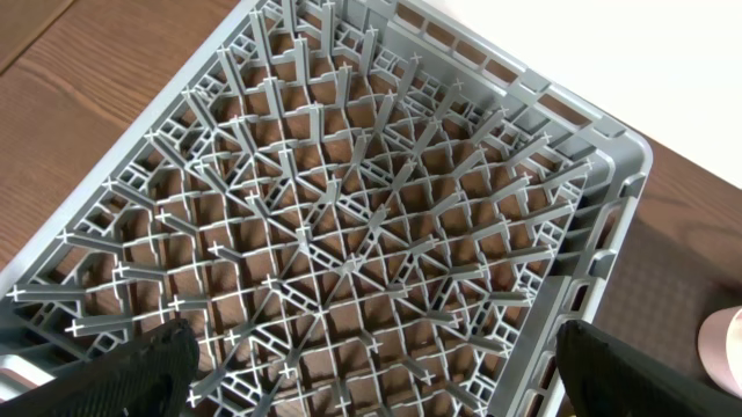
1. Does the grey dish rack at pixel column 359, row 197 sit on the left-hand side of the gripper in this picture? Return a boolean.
True
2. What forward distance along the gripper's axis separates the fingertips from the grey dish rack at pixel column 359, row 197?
32.7 cm
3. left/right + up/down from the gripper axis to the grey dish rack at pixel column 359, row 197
Left: 1.6 cm, then down: 10.8 cm
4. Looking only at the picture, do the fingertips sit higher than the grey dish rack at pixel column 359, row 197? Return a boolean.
False
